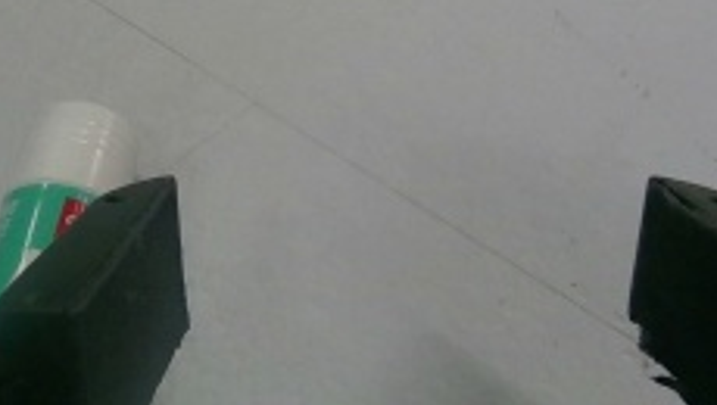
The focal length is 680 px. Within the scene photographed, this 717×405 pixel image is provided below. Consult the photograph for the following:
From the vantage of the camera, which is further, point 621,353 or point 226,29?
point 226,29

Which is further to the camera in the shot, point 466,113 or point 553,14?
point 553,14

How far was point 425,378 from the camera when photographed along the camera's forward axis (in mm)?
138

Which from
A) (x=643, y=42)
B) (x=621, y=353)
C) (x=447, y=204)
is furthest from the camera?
(x=643, y=42)

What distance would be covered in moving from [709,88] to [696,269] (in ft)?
0.397

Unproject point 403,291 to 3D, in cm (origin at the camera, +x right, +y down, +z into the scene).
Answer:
(1.0, 2.0, 15.1)

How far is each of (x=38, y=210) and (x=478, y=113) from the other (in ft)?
0.367

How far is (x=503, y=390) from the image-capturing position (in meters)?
0.136

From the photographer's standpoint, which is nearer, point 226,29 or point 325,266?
point 325,266

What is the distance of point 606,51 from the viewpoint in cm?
19.8

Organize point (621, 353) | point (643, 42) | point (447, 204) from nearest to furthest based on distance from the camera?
point (621, 353) < point (447, 204) < point (643, 42)

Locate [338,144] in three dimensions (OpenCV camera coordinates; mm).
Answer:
(-5, -15, 179)

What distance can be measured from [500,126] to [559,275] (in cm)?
4.7

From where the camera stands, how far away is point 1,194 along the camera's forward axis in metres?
0.173

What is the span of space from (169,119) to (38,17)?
0.241 ft

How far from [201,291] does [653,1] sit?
0.538 feet

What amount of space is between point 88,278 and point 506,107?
0.449 feet

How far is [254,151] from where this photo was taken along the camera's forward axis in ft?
0.585

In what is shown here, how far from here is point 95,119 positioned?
152mm

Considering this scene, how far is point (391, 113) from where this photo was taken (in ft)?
0.608

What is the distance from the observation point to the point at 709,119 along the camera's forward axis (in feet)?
0.591

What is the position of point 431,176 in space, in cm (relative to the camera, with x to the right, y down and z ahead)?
(1.8, -0.7, 17.1)

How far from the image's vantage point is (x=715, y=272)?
0.083m
